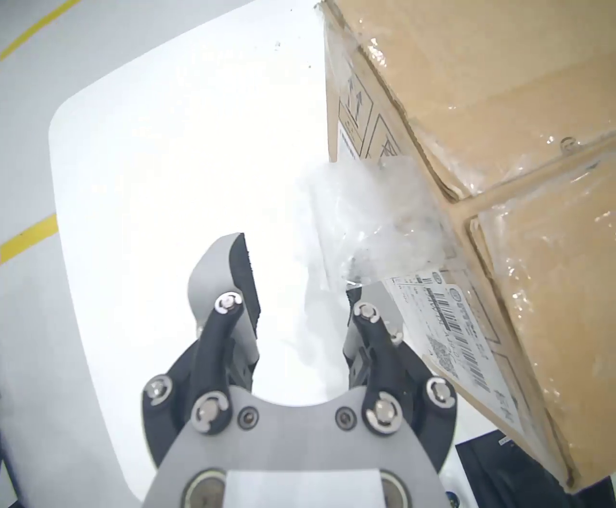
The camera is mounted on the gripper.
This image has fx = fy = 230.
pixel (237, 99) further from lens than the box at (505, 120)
Yes
